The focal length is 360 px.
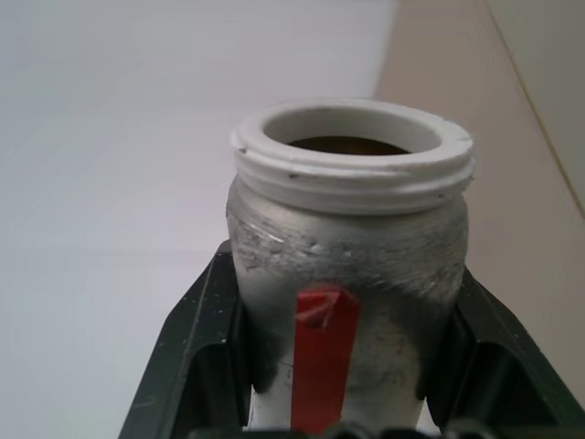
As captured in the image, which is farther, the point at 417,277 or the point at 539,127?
the point at 539,127

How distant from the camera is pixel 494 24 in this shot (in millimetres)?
345

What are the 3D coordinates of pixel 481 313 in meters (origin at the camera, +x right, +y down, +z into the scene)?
(0.034, 0.017, 0.064)

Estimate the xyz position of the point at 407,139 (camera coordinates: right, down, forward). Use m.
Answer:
(0.021, -0.015, 0.066)

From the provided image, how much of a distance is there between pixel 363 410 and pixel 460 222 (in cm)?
3.9

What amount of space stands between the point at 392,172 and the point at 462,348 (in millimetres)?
35

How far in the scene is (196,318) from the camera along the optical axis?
6.2 cm

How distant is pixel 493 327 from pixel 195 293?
2.11 inches

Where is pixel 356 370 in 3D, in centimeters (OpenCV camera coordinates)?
(1.1, 2.6, 6.2)

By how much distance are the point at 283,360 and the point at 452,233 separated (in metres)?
0.036

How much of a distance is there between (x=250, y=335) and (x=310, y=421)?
20mm

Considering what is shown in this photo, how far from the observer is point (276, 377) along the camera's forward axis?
67mm

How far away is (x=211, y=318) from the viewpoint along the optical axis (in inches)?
2.43

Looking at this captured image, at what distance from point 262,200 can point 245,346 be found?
0.093ft

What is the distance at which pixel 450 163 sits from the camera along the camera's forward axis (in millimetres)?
54

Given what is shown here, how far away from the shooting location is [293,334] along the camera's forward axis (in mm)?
60

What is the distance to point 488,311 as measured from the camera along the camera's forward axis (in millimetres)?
65

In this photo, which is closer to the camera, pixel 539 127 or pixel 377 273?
pixel 377 273

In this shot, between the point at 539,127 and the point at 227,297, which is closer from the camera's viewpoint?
the point at 227,297

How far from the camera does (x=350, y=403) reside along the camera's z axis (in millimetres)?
66

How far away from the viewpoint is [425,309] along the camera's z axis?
0.059m
